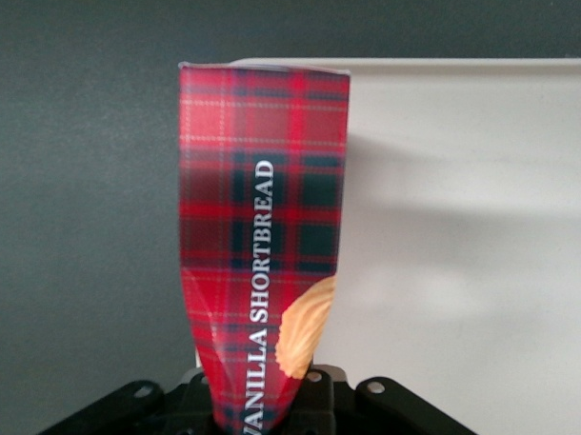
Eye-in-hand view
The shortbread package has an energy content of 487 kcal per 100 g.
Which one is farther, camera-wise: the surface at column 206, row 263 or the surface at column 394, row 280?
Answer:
The surface at column 394, row 280.
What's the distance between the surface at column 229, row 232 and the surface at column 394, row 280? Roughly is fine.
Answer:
15 cm.
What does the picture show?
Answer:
A gripper holds a red tartan vanilla shortbread package above a dark surface and a white tray-like object.
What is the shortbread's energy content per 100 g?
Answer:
487 kcal.
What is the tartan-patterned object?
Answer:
A vanilla shortbread package.
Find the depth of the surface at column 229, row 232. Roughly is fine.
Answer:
8 cm.
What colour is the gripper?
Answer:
Black.
